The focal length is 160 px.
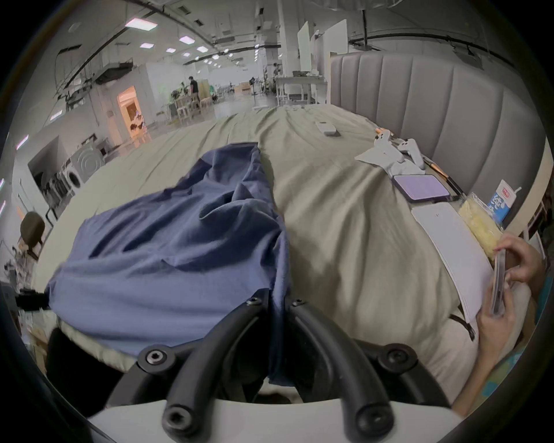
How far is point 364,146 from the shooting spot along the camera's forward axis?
1.263 ft

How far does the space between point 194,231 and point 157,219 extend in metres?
0.10

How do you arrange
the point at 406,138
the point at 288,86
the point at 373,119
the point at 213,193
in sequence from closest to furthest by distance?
the point at 213,193 → the point at 406,138 → the point at 373,119 → the point at 288,86

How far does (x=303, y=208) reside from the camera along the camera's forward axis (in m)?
0.24

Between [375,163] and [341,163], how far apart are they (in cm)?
8.6

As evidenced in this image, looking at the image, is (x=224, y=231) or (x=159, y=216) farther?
(x=159, y=216)

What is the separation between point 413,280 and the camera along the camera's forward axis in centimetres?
14.7

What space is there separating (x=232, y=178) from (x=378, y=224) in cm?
25.1

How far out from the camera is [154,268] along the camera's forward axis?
17.2 centimetres

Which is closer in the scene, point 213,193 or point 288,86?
point 213,193

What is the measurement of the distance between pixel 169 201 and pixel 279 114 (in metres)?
0.65

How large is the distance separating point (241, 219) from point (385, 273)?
0.585ft

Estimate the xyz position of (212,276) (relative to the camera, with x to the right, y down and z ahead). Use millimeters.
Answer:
(-73, 61, 168)

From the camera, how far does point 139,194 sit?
1.057 feet

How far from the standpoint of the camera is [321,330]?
62 mm

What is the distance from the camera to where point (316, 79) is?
7.523ft

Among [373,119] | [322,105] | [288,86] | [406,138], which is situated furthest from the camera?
[288,86]

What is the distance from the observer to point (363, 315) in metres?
0.13

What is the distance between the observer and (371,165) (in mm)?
316

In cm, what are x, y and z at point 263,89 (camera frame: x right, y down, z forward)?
(-53.2, -524.3, 513.2)

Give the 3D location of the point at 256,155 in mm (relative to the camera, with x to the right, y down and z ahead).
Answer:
(-43, -134, 311)

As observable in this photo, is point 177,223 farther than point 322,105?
No

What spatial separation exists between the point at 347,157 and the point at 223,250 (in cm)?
33.3
